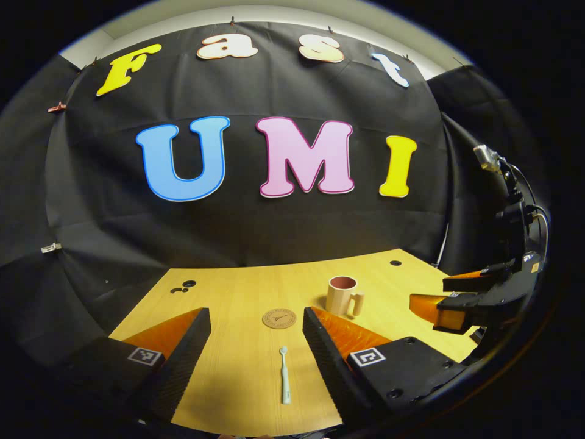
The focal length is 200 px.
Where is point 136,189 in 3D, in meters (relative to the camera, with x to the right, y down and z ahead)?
(-0.539, -0.128, 0.519)

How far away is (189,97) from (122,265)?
765 millimetres

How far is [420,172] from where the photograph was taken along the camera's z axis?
30.68 inches

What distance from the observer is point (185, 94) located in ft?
1.57

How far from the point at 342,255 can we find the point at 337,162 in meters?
0.42

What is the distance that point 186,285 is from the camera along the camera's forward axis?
0.57m

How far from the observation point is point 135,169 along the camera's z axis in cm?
49.2

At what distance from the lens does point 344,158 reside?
679 millimetres

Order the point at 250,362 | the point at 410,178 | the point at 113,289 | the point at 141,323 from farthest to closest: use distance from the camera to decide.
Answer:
the point at 410,178 → the point at 113,289 → the point at 141,323 → the point at 250,362

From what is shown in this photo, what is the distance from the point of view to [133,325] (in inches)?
12.21

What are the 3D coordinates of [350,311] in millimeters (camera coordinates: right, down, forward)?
(169, 276, 461)

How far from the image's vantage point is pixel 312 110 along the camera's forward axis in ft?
1.99

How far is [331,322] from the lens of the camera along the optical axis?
119 millimetres

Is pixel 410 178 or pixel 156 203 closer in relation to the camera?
pixel 156 203

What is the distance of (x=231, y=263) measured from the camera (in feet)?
2.33

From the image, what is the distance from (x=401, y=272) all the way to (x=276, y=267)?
512 millimetres

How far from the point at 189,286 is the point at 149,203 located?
0.37 meters

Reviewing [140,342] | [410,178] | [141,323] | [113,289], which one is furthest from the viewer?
[410,178]

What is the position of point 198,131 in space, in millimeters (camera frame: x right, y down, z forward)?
(-295, -336, 528)

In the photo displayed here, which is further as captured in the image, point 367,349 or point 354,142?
point 354,142

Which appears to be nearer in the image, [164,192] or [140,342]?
[140,342]

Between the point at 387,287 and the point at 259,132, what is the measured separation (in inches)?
28.94

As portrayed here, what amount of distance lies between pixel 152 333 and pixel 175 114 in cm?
71.2
